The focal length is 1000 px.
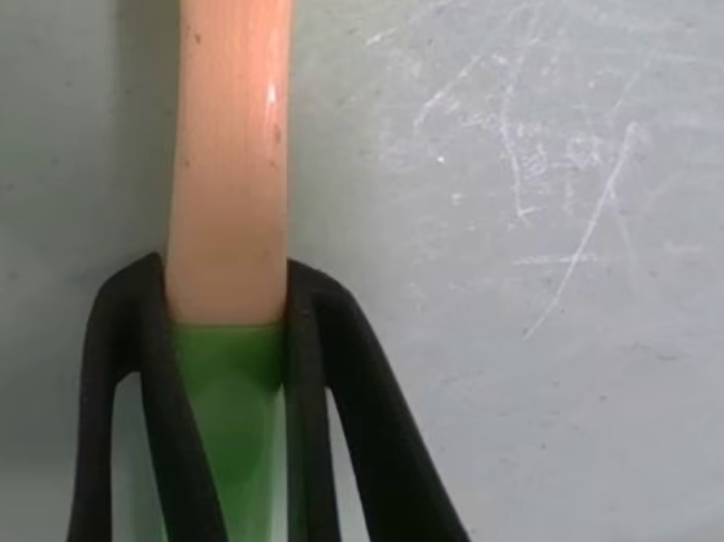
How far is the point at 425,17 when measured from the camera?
12.0cm

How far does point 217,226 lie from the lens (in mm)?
105

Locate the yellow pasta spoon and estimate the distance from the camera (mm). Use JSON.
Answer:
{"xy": [228, 129], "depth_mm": 104}

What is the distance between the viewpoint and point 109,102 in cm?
11.3

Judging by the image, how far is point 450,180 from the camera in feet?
0.419

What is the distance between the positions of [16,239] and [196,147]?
2.7cm

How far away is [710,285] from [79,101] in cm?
8.5

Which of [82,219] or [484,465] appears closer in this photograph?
[82,219]

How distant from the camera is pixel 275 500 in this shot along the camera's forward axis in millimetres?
119

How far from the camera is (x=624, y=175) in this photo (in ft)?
0.440

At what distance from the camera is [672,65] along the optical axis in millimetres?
130

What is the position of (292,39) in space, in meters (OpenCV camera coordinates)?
(-0.008, -0.026, 0.116)

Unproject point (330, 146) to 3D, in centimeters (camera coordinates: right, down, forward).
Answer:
(-0.4, -1.5, 12.2)

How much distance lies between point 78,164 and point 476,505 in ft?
0.244

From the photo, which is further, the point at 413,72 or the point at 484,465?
the point at 484,465

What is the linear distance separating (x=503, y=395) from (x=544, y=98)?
0.040 meters

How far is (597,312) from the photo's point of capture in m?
0.140
